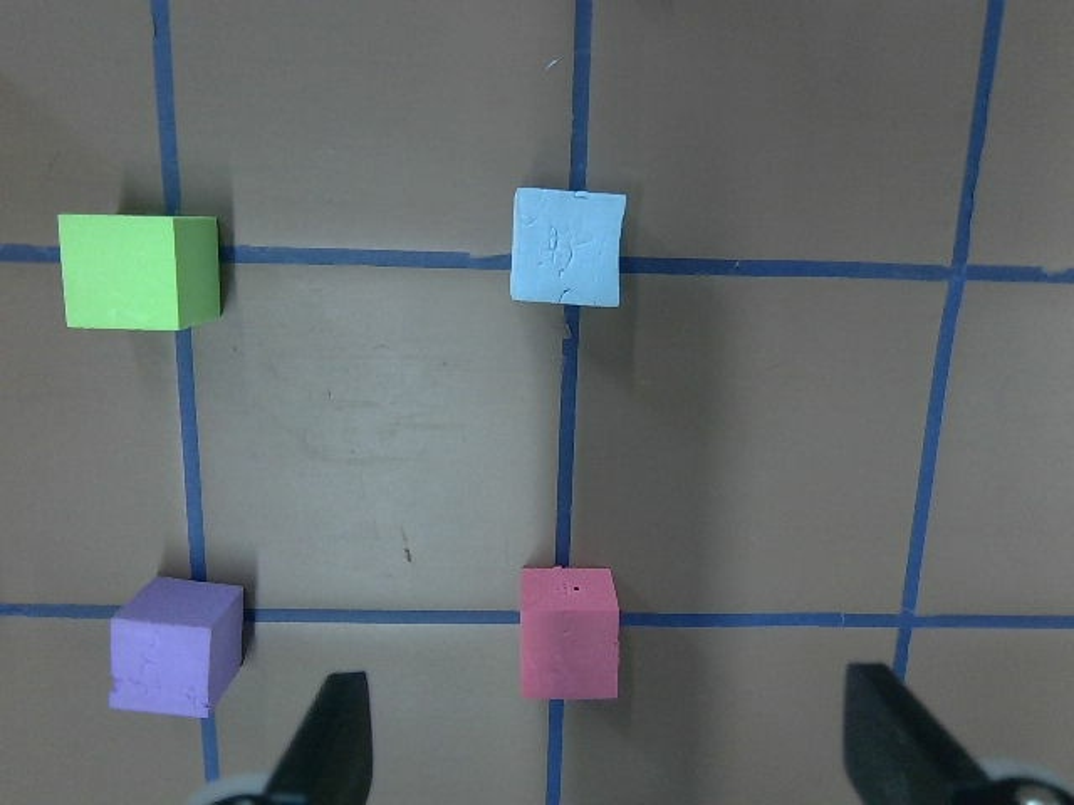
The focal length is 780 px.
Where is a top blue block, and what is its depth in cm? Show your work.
Position in the image: (564, 244)
Edge pixels: (563, 302), (570, 192)
Span in pixels = sqrt((570 - 563)^2 + (302 - 192)^2) = 110 px
Real span ≈ 5.8 cm
Distance = focal length * real span / span in pixels = 780 * 5.8 / 110 = 41.1 cm
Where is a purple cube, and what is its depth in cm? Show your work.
Position in the image: (177, 636)
Edge pixels: (168, 712), (182, 580)
Span in pixels = sqrt((182 - 168)^2 + (712 - 580)^2) = 133 px
Real span ≈ 8.0 cm
Distance = focal length * real span / span in pixels = 780 * 8.0 / 133 = 46.9 cm
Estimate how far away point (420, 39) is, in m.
0.448
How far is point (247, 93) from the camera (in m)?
0.451
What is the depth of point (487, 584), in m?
0.522
